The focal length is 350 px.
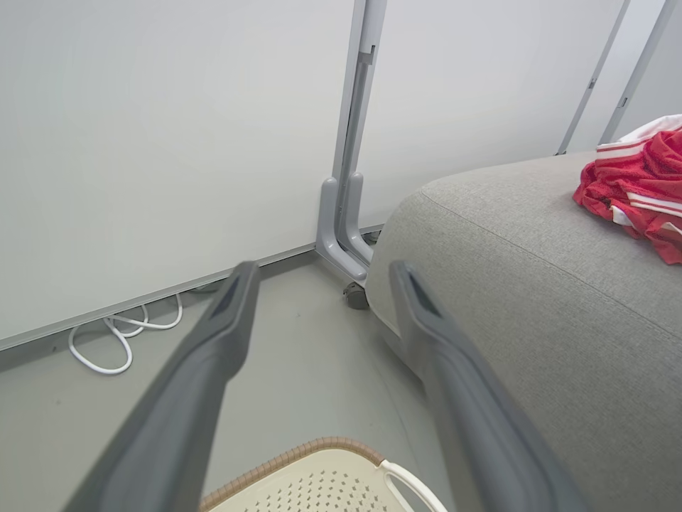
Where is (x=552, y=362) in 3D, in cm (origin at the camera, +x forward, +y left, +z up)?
(37.8, -22.9, -11.5)

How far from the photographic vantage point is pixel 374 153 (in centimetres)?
83.3

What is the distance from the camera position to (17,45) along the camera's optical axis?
36.3 centimetres

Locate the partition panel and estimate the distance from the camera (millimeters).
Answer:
[93,141], 463 millimeters

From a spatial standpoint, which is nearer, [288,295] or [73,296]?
[73,296]

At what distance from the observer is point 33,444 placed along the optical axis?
47.7 centimetres

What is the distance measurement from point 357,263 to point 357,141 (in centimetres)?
28.0

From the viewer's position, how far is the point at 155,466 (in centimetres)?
5.5

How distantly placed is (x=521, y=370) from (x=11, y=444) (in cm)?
70.2

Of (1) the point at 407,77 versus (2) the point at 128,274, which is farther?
(1) the point at 407,77

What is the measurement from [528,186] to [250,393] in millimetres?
556

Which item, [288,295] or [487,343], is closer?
[487,343]

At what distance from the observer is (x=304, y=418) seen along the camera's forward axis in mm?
573

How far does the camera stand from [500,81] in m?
0.98

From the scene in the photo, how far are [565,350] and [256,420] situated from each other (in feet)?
1.48

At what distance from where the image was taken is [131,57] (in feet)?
1.44

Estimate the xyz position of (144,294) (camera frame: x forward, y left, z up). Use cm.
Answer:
(63.8, 36.6, -7.1)

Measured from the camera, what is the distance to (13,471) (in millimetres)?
444
